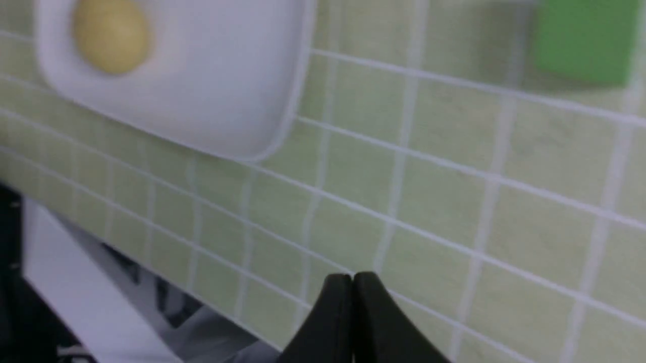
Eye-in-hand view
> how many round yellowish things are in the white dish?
just one
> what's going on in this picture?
a blurry view looks down at a pale green surface with a white grid, with a white dish holding a round yellowish item at the top left, part of a green object at the top right, and a dark gripper tip at the bottom.
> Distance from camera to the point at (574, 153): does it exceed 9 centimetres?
Yep
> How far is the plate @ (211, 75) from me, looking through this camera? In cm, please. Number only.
30.0
